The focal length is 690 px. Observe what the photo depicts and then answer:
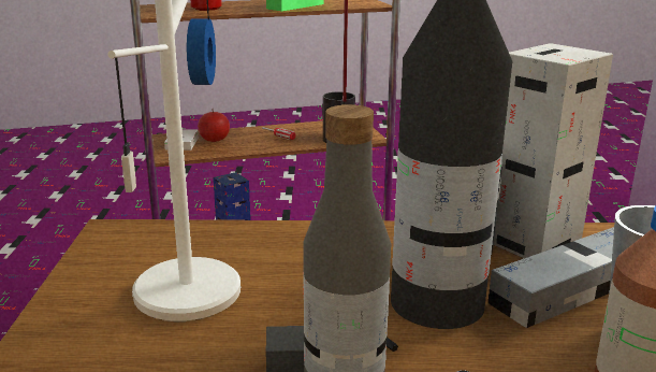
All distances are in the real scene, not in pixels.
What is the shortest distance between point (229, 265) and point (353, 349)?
281 mm

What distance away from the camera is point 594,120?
70.7 cm

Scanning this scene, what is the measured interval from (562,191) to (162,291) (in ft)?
1.35

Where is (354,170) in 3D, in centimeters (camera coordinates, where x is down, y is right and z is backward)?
(-1.0, 1.7, -43.3)

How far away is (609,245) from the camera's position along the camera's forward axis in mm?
688

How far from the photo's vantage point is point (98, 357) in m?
0.57

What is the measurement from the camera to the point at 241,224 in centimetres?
81.0

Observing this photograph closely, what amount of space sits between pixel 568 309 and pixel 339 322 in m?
0.28

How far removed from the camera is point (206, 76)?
29.00 inches

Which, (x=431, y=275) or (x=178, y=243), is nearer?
(x=431, y=275)

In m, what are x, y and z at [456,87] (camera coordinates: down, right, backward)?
(-0.076, 0.099, -0.532)

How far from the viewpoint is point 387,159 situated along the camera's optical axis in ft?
5.39

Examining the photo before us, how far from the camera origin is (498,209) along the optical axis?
748 millimetres

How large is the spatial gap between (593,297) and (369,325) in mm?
297

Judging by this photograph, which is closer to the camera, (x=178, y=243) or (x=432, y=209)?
(x=432, y=209)

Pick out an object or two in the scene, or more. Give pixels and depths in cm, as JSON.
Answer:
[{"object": "box", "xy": [550, 146], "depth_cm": 68.1}, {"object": "cube", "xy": [285, 356], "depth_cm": 52.9}, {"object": "plug", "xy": [128, 169], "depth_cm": 46.7}]

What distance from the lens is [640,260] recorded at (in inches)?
19.46
